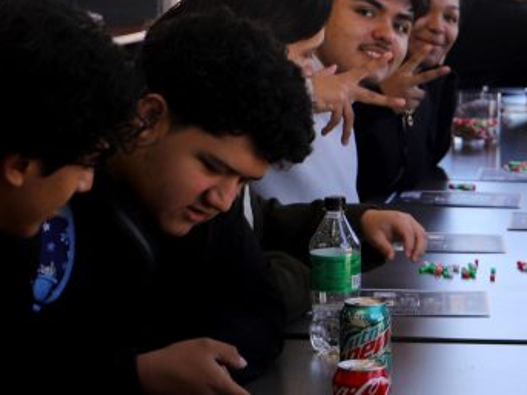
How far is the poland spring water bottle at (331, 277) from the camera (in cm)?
208.0
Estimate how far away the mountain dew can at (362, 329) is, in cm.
178.8
